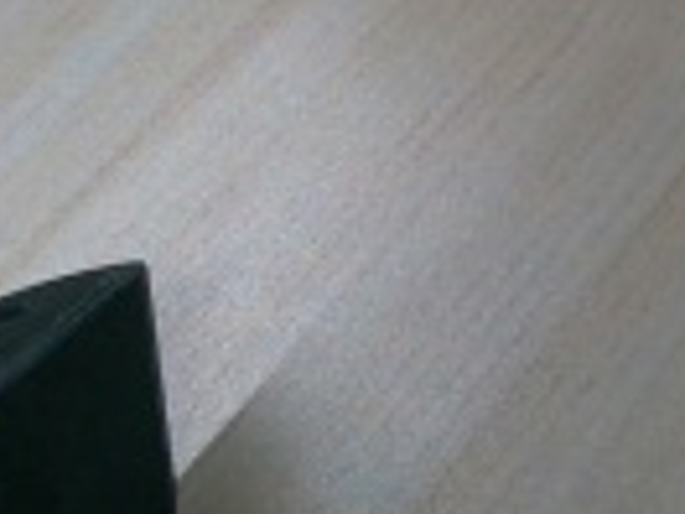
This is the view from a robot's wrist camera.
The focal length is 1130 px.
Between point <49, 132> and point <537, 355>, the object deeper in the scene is point <49, 132>.
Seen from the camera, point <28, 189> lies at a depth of 12.3cm.
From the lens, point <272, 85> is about 12.2cm away.
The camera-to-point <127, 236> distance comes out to 11.8cm.
